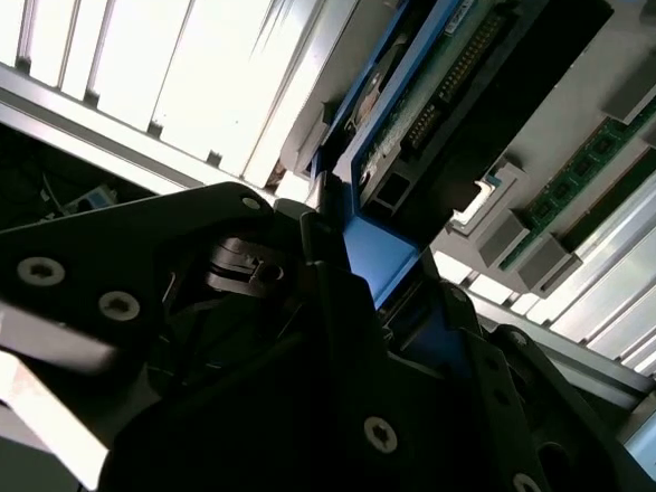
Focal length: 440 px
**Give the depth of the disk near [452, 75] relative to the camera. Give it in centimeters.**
Approximately 11.0cm.

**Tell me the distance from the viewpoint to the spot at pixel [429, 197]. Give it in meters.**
Approximately 0.117m.

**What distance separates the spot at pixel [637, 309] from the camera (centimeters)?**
Approximately 33.6cm.

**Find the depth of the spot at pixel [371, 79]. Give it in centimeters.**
Approximately 20.2cm.

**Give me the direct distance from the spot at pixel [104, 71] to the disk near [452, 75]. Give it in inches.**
Approximately 8.9in.

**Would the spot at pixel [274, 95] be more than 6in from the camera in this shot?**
Yes.

